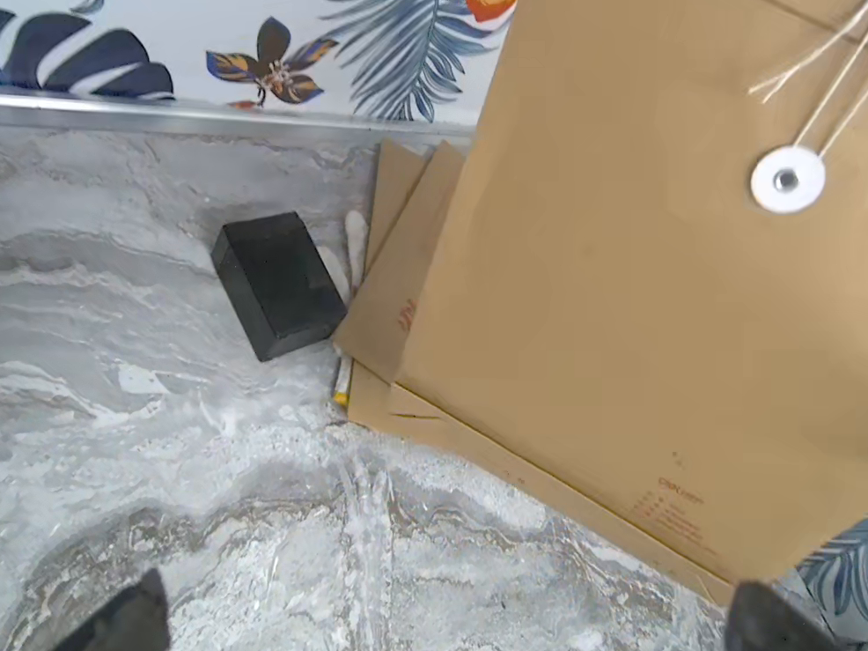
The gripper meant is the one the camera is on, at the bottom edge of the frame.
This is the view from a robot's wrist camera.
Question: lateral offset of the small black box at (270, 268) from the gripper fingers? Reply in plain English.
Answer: Roughly 14.3 centimetres to the left for the small black box at (270, 268).

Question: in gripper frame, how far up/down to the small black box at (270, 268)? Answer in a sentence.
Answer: The up/down offset of the small black box at (270, 268) from the tool axis, in the gripper's own frame, is 11.5 centimetres down.

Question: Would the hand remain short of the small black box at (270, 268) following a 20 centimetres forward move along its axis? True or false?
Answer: True

